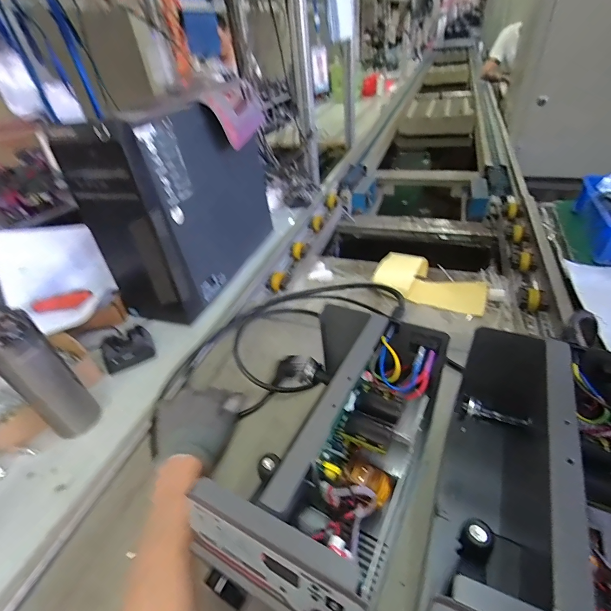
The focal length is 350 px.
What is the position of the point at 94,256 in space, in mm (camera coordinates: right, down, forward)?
(-467, -109, 765)

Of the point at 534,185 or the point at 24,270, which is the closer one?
the point at 24,270

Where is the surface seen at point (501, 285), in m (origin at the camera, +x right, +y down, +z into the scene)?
(0.480, -0.049, 0.848)

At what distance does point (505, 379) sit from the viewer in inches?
15.46

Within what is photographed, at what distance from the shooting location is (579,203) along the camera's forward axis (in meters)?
0.874

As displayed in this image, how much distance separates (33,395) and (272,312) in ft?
1.324

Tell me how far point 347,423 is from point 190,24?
152.8 cm

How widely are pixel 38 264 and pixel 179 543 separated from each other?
2.223ft

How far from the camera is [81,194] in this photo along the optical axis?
0.603 m

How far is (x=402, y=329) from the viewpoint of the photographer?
0.397 metres

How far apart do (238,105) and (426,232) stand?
2.467 feet

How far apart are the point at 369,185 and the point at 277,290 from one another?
0.848 metres

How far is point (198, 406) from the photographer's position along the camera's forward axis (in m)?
0.471

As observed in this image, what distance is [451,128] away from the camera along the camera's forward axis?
7.043 feet

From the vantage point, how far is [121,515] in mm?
435

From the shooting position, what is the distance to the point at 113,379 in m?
0.617

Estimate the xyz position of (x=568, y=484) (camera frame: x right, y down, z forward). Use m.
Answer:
(0.188, 0.128, 0.249)

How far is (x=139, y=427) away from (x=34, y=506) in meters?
0.150

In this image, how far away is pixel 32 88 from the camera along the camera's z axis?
79.0 cm

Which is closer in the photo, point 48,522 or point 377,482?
point 377,482

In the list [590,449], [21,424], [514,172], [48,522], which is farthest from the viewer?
[514,172]

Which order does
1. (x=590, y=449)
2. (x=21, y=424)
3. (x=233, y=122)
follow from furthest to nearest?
(x=233, y=122) → (x=21, y=424) → (x=590, y=449)

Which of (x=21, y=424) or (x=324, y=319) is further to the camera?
(x=21, y=424)
